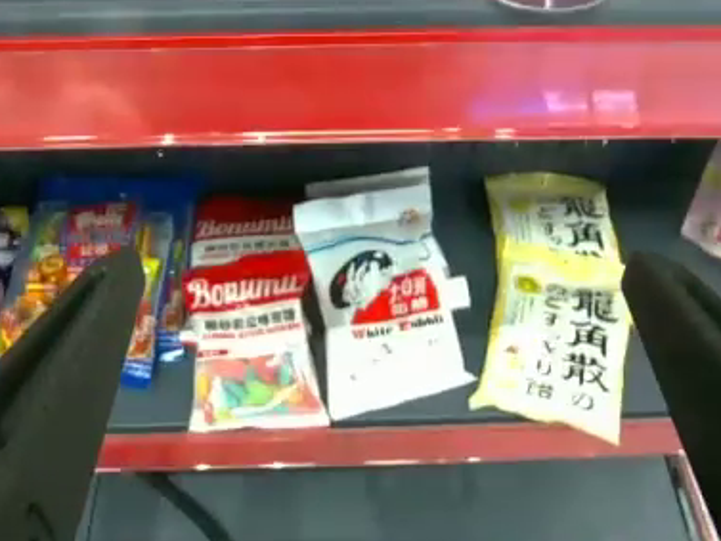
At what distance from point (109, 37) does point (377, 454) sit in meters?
0.46

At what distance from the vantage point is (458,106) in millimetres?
239

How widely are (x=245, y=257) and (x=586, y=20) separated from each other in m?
0.44

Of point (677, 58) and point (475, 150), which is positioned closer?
point (677, 58)

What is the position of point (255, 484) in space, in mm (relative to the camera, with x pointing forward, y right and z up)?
(914, -155, -317)

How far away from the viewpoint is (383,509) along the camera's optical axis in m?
0.91

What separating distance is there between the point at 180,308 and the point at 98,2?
412 mm

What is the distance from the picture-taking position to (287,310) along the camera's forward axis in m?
0.58

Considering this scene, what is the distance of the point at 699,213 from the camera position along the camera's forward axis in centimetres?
68.1

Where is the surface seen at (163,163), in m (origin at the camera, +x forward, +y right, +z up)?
(0.677, -0.213, 0.115)

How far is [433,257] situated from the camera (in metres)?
0.62

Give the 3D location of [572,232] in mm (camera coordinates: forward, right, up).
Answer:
(675, 223, 39)

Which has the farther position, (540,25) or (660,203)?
(660,203)

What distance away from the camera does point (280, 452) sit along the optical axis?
1.896 ft

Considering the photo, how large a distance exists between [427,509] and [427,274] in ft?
1.50

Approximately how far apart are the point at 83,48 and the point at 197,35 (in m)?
0.04

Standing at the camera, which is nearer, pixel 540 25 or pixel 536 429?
pixel 540 25

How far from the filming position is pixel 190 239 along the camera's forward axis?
667 millimetres

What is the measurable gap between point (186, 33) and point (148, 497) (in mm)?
825

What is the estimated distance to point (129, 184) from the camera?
0.67 metres

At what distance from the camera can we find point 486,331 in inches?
24.51
